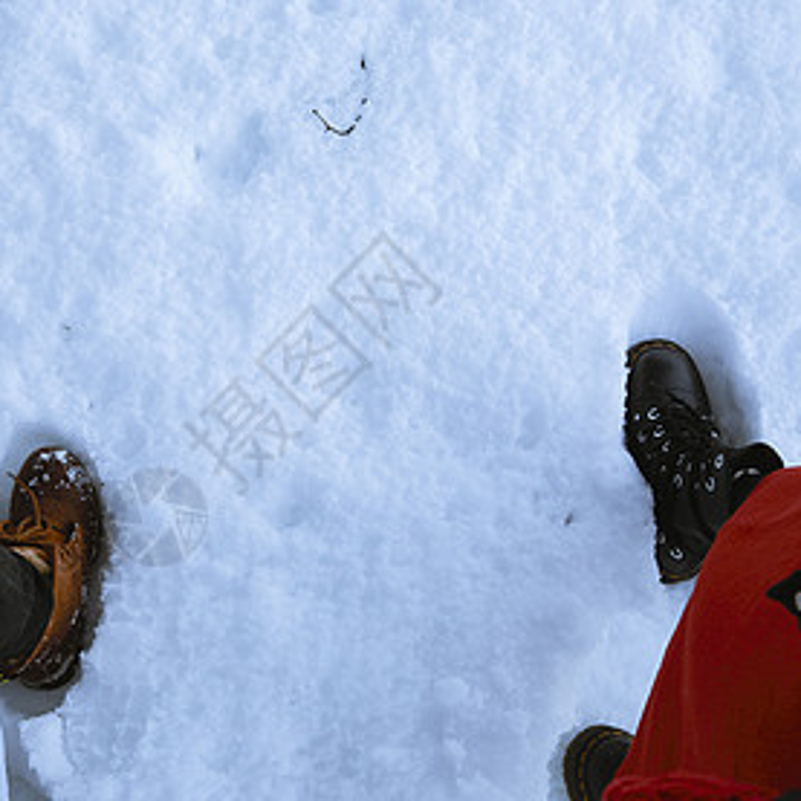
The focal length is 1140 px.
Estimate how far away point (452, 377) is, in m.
1.36
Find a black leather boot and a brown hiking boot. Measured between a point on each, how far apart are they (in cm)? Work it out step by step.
Black leather boot: pixel (683, 455), depth ≈ 129.7 cm
Brown hiking boot: pixel (59, 559), depth ≈ 126.7 cm
Offset in the image plane ≈ 71.4 cm
Depth offset = 129.7 - 126.7 = 3.0 cm
Total distance = √(offset in the image plane² + depth offset²) = √(71.4² + 3.0²) = 71.5 cm
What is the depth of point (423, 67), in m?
1.44
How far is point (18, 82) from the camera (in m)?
1.45
